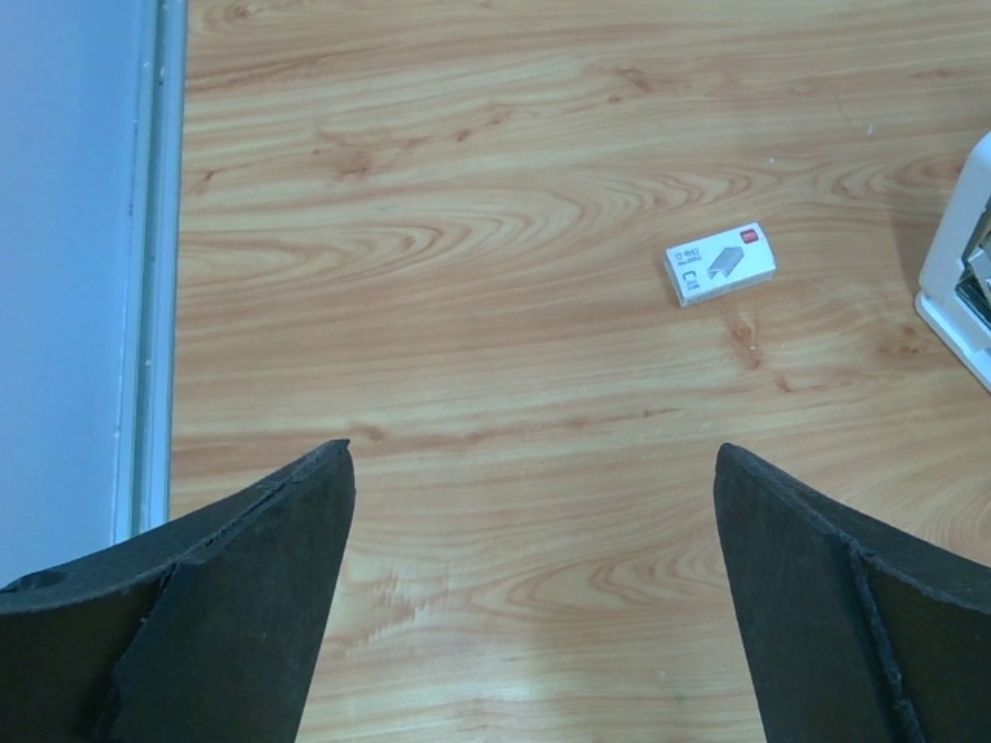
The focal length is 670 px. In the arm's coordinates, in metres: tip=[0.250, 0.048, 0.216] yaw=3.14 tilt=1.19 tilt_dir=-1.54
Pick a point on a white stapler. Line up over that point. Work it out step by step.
White stapler: pixel (962, 302)
Going straight down, the gripper lands at: (563, 528)
Error right in the picture ~ 0.208 m
Error up in the picture ~ 0.111 m
Picture right, in the arm's axes = (cos(yaw), sin(yaw)) = (cos(3.14), sin(3.14)) = (-1.000, 0.002)
Picture up, in the arm's axes = (-sin(yaw), cos(yaw)) = (-0.002, -1.000)
Move = error right * picture right + error up * picture up = 0.208 * (-1.000, 0.002) + 0.111 * (-0.002, -1.000) = (-0.208, -0.111) m
Target = tip + move = (0.250, 0.048) + (-0.208, -0.111) = (0.042, -0.063) m
Distance to move = sqrt((-0.208)**2 + (-0.111)**2) = 0.236 m
Lined up already (within 0.02 m)? 0.236 >= 0.02, so no
